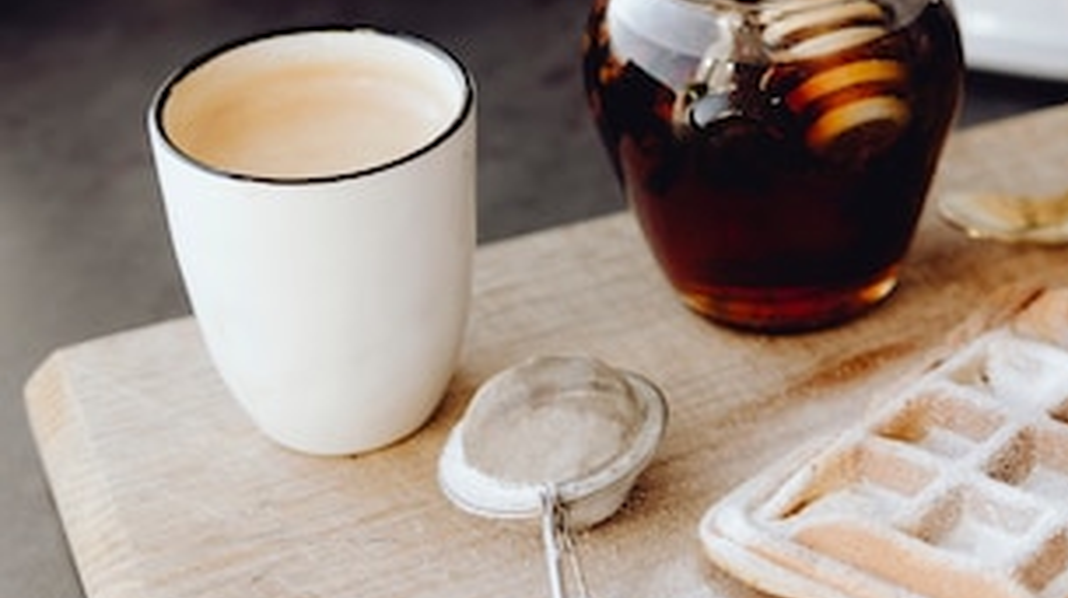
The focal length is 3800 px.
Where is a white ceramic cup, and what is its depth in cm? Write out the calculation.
Position in the image: (323, 225)
Endpoints: (299, 33), (355, 452)
Size in pixels = √((355 − 299)² + (452 − 33)²) = 423 px
Actual size ≈ 8.2 cm
Depth = focal length × actual size ÷ size in pixels = 3800 × 8.2 ÷ 423 = 73.7 cm
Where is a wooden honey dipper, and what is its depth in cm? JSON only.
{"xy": [817, 1], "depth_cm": 76.8}
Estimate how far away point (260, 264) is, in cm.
71.8
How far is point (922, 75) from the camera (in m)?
0.779
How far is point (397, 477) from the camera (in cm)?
74.8
